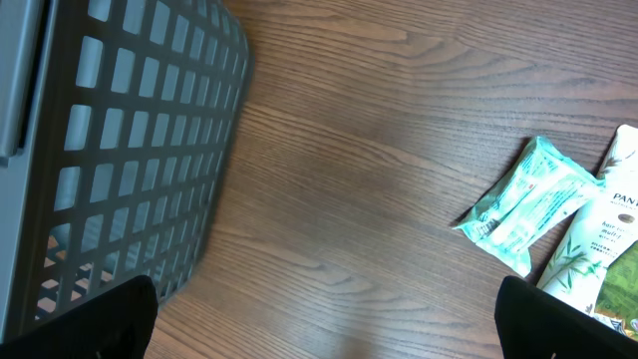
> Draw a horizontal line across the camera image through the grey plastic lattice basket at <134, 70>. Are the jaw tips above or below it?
In the camera image, the jaw tips are below the grey plastic lattice basket at <134, 70>.
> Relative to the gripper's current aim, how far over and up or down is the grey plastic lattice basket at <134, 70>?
Translate 4.5 inches left and 1.8 inches up.
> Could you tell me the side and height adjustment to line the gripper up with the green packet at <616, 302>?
11.1 inches right and 6.5 inches down, then it's aligned.
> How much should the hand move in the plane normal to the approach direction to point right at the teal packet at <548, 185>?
To line the gripper up with the teal packet at <548, 185> in its own frame, it should move 8.5 inches right and 2.6 inches down.
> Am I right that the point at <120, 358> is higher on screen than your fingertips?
No.
